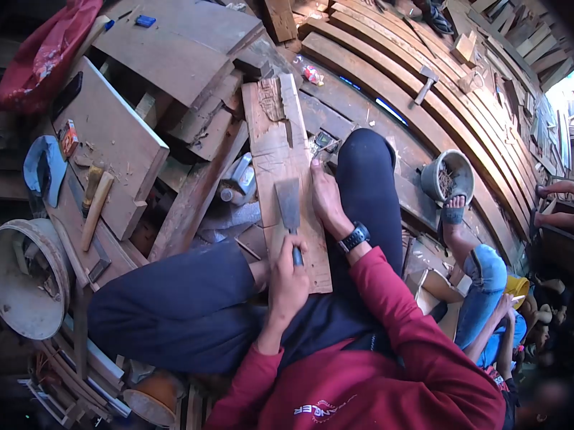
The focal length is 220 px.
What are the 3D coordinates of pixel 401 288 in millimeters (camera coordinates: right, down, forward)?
(210, 132, 346)

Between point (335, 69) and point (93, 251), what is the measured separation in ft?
3.90

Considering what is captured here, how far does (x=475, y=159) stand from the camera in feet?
2.89

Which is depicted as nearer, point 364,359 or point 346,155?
point 364,359

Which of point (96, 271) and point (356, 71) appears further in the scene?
point (356, 71)

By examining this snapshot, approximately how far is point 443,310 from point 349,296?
1.556 feet

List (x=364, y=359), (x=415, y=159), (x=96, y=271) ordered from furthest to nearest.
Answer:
1. (x=415, y=159)
2. (x=96, y=271)
3. (x=364, y=359)

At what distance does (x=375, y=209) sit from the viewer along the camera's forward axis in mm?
396

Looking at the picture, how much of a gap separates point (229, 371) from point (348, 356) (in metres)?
0.25

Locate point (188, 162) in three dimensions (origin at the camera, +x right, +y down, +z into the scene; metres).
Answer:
(-0.261, -0.144, 0.540)

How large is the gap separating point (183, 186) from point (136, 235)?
28.32 inches

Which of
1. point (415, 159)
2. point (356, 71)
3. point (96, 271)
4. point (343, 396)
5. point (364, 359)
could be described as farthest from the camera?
point (415, 159)

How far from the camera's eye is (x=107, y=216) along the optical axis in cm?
34.6

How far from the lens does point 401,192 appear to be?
36.03 inches

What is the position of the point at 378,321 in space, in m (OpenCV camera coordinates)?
(0.192, 0.220, 0.392)

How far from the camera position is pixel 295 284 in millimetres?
328

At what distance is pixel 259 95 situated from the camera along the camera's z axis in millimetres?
433

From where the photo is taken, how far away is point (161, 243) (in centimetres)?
57.0

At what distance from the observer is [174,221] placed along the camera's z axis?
1.854 ft

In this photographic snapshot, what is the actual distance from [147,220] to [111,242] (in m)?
0.73

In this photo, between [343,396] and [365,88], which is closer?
[343,396]

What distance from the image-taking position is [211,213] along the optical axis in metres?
1.01

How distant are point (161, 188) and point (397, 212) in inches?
41.30
